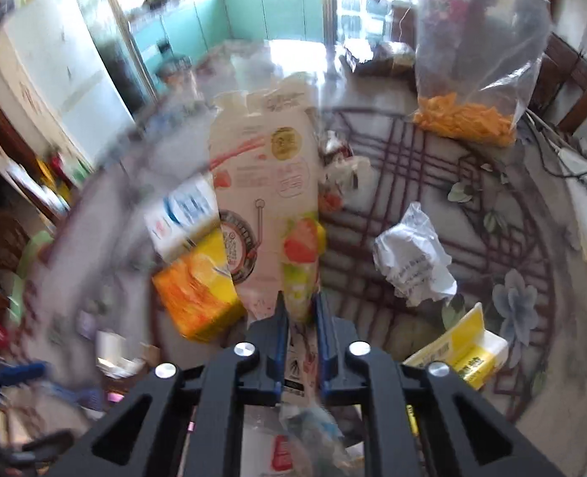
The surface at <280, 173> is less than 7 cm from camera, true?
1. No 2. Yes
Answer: 1. No
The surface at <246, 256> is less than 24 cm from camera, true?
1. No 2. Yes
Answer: 2. Yes
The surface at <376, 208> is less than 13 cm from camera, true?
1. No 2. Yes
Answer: 1. No
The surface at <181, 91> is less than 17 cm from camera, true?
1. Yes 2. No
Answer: 2. No
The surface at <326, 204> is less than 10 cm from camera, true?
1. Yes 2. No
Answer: 2. No
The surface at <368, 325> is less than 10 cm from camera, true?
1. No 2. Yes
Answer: 1. No
